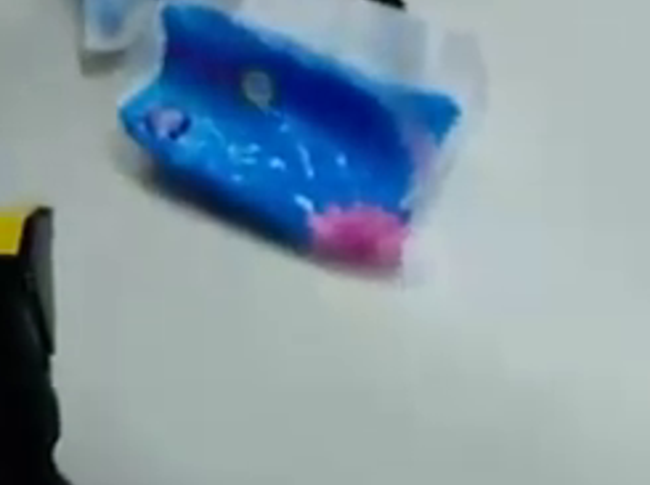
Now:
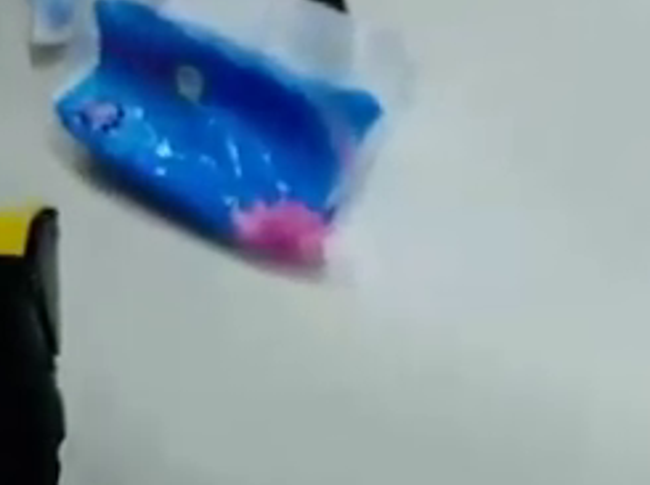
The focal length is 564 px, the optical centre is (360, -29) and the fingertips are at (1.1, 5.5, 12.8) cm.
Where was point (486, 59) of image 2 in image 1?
[547, 64]
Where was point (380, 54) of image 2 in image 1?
[455, 57]
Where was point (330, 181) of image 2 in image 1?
[405, 184]
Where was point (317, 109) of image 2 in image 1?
[390, 113]
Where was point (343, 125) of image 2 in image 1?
[418, 128]
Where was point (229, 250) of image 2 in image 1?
[303, 255]
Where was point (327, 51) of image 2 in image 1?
[402, 55]
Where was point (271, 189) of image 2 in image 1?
[346, 193]
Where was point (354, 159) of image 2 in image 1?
[431, 162]
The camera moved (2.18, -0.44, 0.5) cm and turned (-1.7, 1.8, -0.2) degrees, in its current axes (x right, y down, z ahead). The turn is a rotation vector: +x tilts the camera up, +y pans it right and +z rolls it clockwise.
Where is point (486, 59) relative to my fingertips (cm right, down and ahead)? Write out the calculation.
Match in image 1: (547, 64)
Lens distortion: too large to triangulate
Estimated depth ≈ 26.6 cm
Right of the camera ≈ 6.1 cm
Down from the camera ≈ 4.3 cm
Offset = (right, down, depth) − fingertips = (6.1, 4.3, 26.6) − (1.1, 5.5, 12.8) = (5.0, -1.2, 13.8) cm
If I closed now, would that point be between the fingertips? no
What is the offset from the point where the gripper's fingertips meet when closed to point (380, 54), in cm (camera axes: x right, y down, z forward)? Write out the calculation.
Match in image 1: (455, 57)
Lens distortion: small
Corrected for the turn = (455, 57) rotated by (1.7, -1.8, 0.2) degrees = (436, 40)
Shift in x = 436 − 380 = 56 px
Pixels from centre = 436 − 360 = 76 px
Depth = (focal length × move right − pixels from centre × move ahead) ÷ shift = (564 × 2.18 − 76 × 0.5) ÷ 56 = (1229.52 − 38) ÷ 56 = 1191.52 ÷ 56 = 21.3 cm
Right of the camera = (x − centre x) × depth ÷ focal length = (380 − 360) × 21.3 ÷ 564 = 0.8 cm
Down from the camera = (y − centre y) × depth ÷ focal length = (54 − (-29)) × 21.3 ÷ 564 = 3.1 cm
Offset = (right, down, depth) − fingertips = (0.8, 3.1, 21.3) − (1.1, 5.5, 12.8) = (-0.3, -2.4, 8.5) cm
If I closed now, would that point be between the fingertips? no
